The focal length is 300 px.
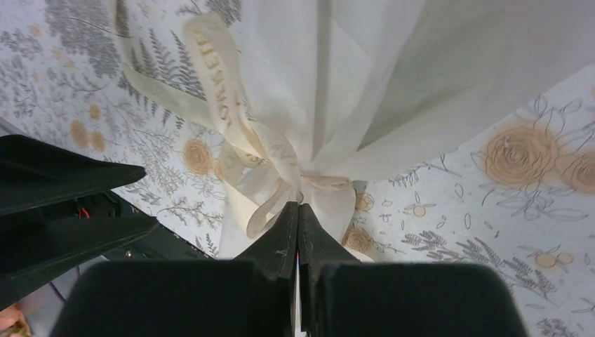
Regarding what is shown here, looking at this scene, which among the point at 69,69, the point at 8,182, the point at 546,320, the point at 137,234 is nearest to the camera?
the point at 8,182

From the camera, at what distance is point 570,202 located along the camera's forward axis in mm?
198

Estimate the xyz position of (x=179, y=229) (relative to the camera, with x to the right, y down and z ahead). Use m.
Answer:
(-0.151, 0.072, 0.376)

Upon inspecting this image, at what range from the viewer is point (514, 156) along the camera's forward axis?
0.672 feet

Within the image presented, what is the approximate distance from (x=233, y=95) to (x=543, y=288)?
0.259 metres

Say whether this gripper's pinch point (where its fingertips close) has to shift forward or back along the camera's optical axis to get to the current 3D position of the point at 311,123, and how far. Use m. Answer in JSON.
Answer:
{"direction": "forward", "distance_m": 0.036}

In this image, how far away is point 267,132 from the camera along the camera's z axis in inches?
7.39

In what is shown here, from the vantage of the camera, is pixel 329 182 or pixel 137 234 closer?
pixel 137 234

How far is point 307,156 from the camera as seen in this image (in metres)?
0.191

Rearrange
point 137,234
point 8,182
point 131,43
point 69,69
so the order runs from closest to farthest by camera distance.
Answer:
point 8,182 < point 137,234 < point 131,43 < point 69,69

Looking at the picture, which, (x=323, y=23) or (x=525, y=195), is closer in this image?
(x=323, y=23)

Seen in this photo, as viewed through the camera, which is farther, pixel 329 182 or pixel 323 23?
pixel 329 182

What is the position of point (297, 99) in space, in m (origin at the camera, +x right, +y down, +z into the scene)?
(-0.002, -0.043, 0.181)

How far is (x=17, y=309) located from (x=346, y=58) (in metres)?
0.920

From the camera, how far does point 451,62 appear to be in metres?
0.185

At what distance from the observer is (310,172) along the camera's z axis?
197 mm

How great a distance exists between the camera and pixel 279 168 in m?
0.190

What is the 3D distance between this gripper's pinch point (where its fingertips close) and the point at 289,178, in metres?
0.046

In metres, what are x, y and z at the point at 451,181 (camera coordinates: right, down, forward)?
(0.113, 0.007, 0.226)

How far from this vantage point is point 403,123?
0.636 feet

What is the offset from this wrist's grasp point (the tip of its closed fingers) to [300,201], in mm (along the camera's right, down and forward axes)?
(1, 1, 50)

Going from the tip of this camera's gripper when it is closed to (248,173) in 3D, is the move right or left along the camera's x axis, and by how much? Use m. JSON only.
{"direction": "left", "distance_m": 0.034}

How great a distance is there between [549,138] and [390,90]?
106 mm

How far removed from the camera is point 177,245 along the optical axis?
0.384m

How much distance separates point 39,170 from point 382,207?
0.229 metres

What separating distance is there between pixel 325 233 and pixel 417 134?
0.120m

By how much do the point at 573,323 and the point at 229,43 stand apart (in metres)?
0.310
